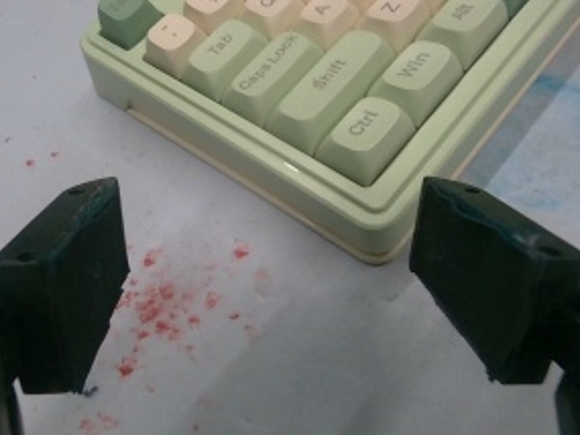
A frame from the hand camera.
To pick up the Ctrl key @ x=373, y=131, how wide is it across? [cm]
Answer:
The Ctrl key @ x=373, y=131: about 2.3 cm.
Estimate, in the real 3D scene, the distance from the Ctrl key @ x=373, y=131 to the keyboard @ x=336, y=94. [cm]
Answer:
About 1.6 cm.
